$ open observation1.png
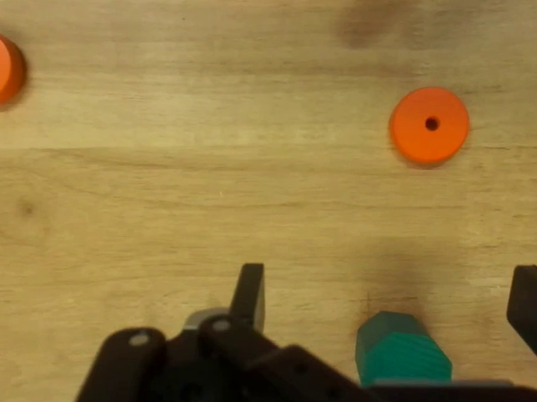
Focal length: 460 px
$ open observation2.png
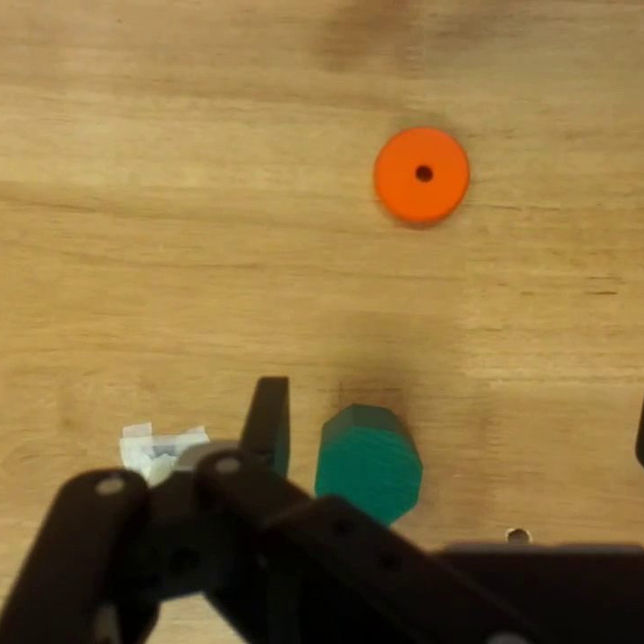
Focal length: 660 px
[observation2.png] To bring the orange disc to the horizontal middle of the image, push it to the left.
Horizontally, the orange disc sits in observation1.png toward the right.
